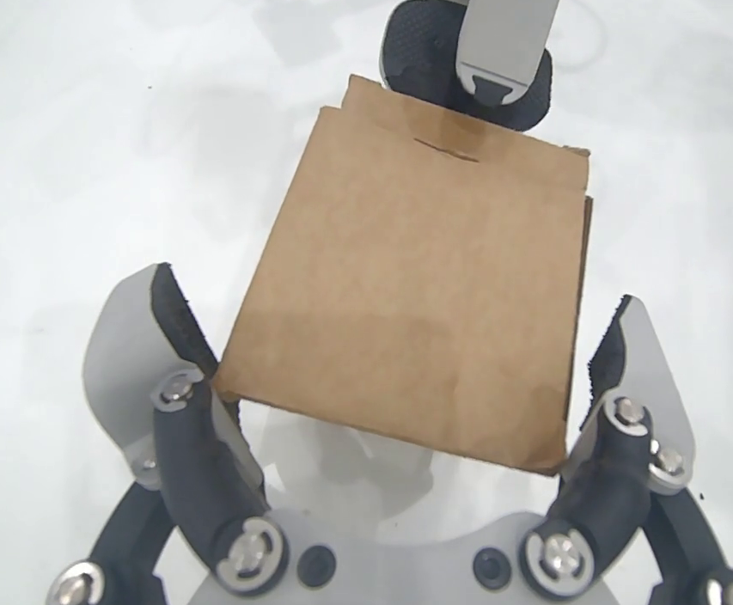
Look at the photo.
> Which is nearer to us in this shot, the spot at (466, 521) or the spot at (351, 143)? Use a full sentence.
Of the two, the spot at (466, 521) and the spot at (351, 143), the one nearest the camera is the spot at (351, 143).
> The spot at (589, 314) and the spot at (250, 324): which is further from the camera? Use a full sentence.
When the spot at (589, 314) and the spot at (250, 324) are compared by camera distance, the farther is the spot at (589, 314).
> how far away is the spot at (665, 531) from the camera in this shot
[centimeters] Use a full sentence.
Relative to the camera, the spot at (665, 531) sits at a depth of 7.2 cm.
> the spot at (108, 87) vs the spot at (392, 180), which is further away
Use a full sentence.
From the camera's viewpoint, the farther of the spot at (108, 87) and the spot at (392, 180) is the spot at (108, 87).
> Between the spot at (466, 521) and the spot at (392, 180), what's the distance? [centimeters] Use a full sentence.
The distance of the spot at (466, 521) from the spot at (392, 180) is about 13.2 cm.
